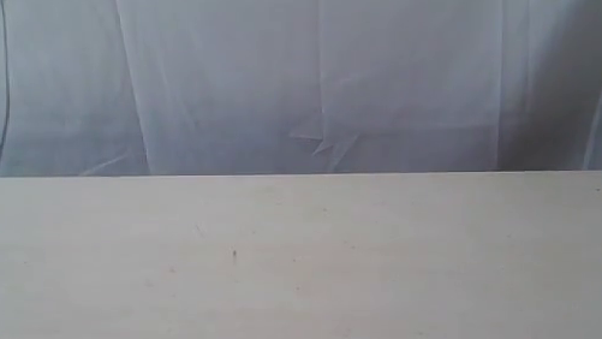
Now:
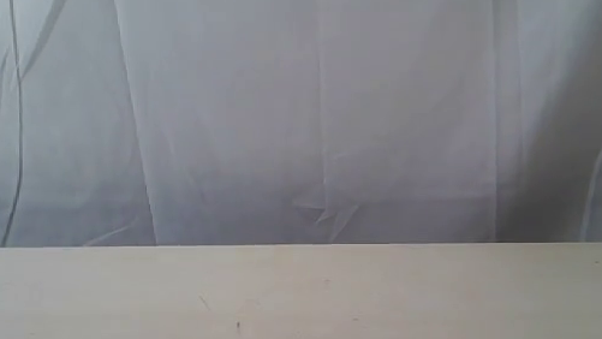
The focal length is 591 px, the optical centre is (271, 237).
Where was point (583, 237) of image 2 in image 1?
[585, 167]
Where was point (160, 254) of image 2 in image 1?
[154, 184]
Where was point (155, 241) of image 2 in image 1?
[149, 171]
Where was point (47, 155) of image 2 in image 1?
[35, 83]
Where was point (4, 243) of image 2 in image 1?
out of view
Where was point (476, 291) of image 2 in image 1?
[475, 220]
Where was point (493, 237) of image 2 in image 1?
[494, 165]
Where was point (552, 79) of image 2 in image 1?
out of view
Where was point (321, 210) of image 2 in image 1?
[319, 141]
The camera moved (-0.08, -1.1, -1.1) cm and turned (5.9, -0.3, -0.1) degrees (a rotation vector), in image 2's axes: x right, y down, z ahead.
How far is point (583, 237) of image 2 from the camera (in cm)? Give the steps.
Same point in image 1: (585, 167)
Lens distortion: small
Corrected for the turn = (585, 167) rotated by (-5.9, 0.3, 0.1) degrees = (587, 229)
Disparity in y = 229 - 237 = -8 px, too small to triangulate
Estimated depth: about 80.8 cm
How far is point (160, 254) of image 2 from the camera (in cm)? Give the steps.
Same point in image 1: (154, 184)
Lens distortion: small
Corrected for the turn = (154, 184) rotated by (-5.9, 0.3, 0.1) degrees = (158, 245)
Disparity in y = 245 - 254 = -9 px, too small to triangulate
Estimated depth: about 74.4 cm
